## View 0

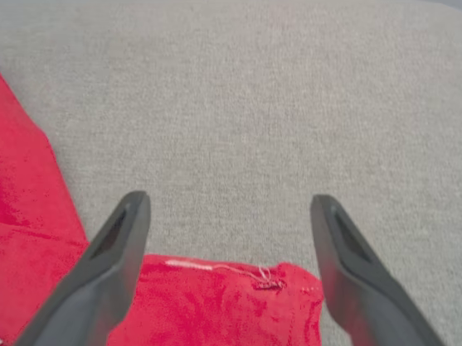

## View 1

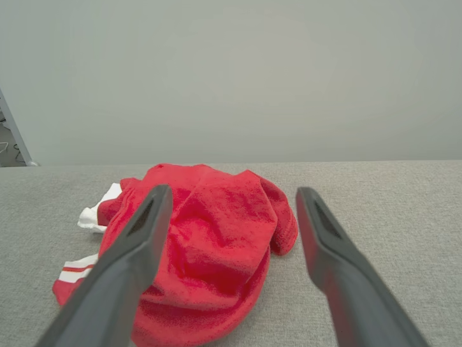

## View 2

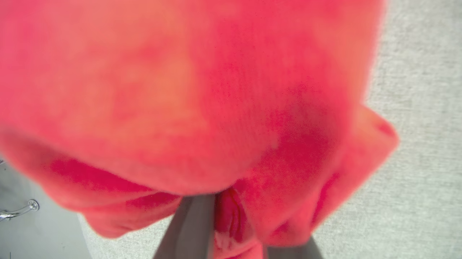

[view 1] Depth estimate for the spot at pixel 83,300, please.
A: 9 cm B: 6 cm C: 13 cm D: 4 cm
B

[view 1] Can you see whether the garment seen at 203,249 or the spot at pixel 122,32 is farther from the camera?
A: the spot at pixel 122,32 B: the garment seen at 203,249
A

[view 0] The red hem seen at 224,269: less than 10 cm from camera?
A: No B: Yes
A

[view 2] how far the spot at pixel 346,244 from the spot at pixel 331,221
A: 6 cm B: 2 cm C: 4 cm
B

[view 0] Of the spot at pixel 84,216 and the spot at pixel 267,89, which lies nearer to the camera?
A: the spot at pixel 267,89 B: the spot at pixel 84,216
B

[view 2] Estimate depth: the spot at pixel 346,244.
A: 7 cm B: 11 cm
B

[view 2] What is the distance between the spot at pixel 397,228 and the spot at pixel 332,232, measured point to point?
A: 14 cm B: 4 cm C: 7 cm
B

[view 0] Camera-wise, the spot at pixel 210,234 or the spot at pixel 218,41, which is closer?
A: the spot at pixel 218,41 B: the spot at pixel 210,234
B

